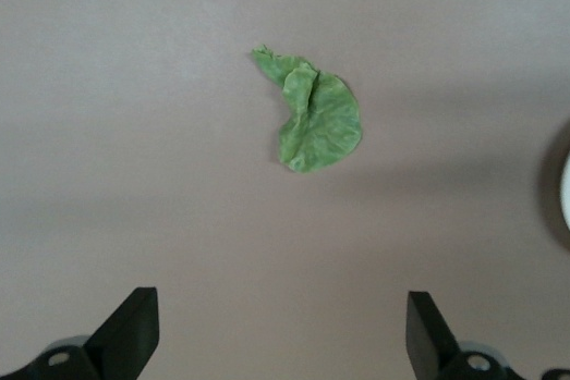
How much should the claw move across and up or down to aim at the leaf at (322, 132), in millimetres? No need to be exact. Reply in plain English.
Relative to where the gripper currently aims, the leaf at (322, 132) lies 23 millimeters to the right and 58 millimeters up.
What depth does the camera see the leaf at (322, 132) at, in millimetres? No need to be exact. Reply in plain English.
Relative to the camera, the leaf at (322, 132) sits at a depth of 453 millimeters.
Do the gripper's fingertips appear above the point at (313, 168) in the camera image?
No.
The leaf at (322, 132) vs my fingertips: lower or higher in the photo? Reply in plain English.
In the photo, the leaf at (322, 132) appears higher than the fingertips.
